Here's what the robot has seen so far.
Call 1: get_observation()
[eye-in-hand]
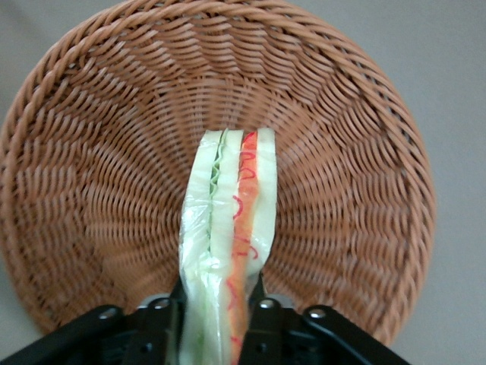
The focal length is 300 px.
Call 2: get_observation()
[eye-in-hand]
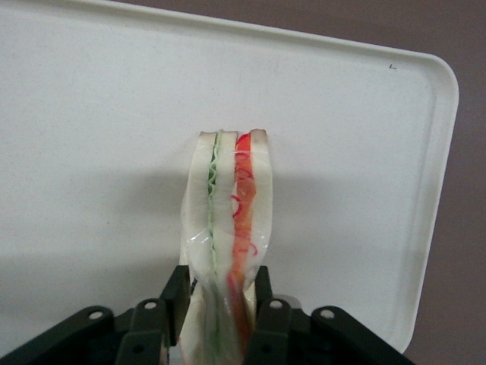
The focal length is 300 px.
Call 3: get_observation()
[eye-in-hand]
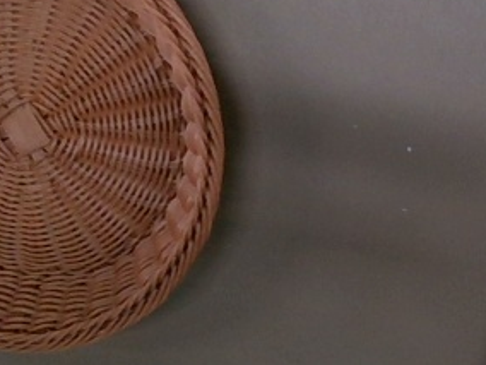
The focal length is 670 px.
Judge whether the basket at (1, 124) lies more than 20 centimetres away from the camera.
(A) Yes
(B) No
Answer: A
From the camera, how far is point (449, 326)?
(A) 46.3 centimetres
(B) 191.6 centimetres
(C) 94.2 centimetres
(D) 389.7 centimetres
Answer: A
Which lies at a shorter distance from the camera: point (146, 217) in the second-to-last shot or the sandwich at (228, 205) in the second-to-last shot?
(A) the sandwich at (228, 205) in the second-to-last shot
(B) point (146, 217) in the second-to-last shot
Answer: A
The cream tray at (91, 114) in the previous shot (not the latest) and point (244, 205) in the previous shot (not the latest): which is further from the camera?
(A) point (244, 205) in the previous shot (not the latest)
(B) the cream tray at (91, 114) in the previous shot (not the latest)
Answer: B
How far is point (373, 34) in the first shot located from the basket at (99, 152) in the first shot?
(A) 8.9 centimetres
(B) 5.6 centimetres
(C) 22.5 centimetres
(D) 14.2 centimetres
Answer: C
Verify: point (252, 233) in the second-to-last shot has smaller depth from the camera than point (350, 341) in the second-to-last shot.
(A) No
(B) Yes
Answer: A
